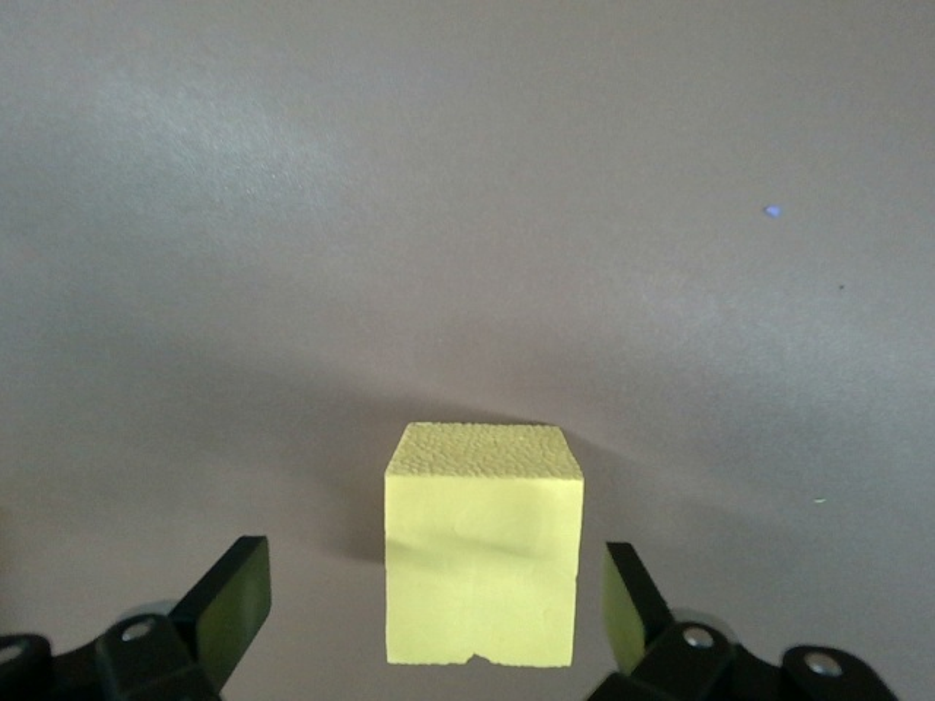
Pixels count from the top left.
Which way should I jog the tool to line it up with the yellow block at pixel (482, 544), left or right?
Right.
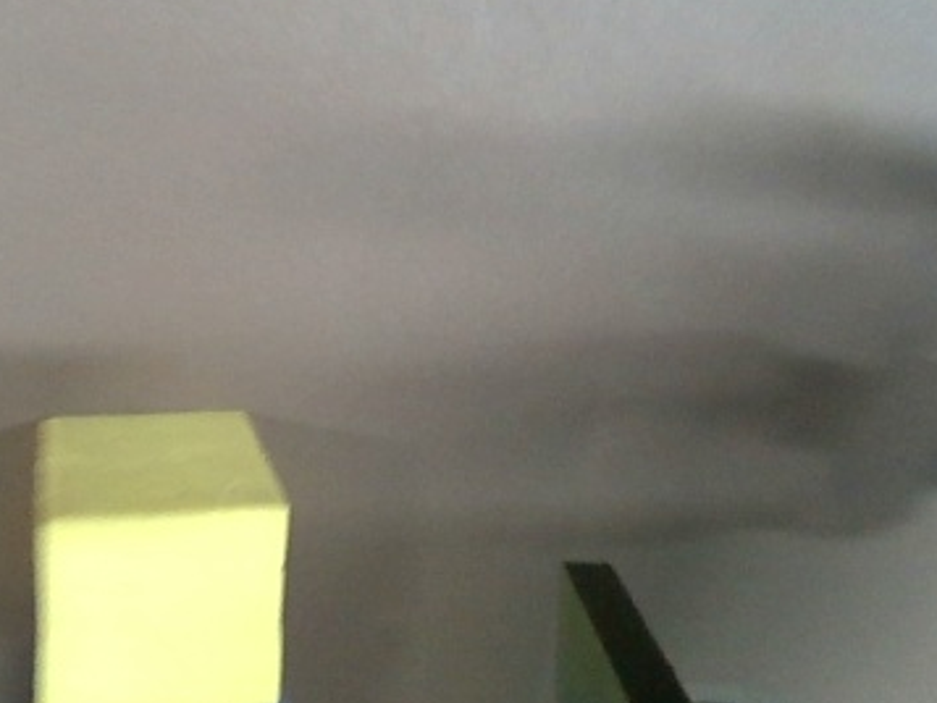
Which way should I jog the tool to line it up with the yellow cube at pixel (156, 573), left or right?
Left.
